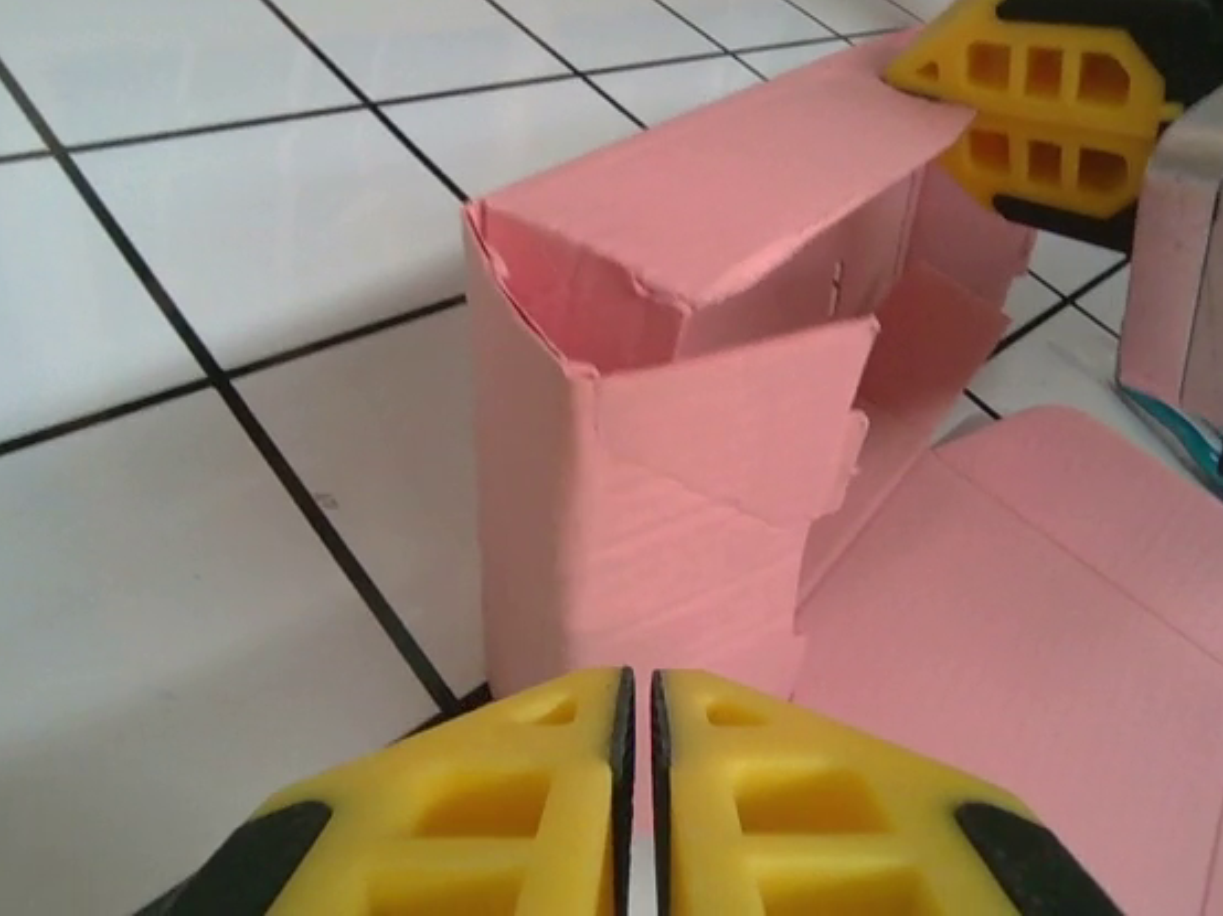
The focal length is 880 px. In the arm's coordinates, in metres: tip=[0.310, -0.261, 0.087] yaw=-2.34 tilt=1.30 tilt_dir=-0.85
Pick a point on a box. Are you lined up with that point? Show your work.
Box: at (681, 453)
Where the gripper would land if lowered vertically: below the image
Offset right in the image: about 0.001 m
Offset up in the image: about 0.029 m
Image right, in the arm's axes = (cos(yaw), sin(yaw)) = (cos(-2.34), sin(-2.34)) = (-0.696, -0.718)
Image up, in the arm's axes = (-sin(yaw), cos(yaw)) = (0.718, -0.696)
Move = offset right * image right + offset up * image up = 0.001 * (-0.696, -0.718) + 0.029 * (0.718, -0.696) = (0.020, -0.021) m
Target = tip + move = (0.310, -0.261) + (0.020, -0.021) = (0.330, -0.282) m
Length of the move = sqrt(0.020^2 + (-0.021)^2) = 0.029 m
Lined up (within 0.02 m)? 0.029 >= 0.02, so no
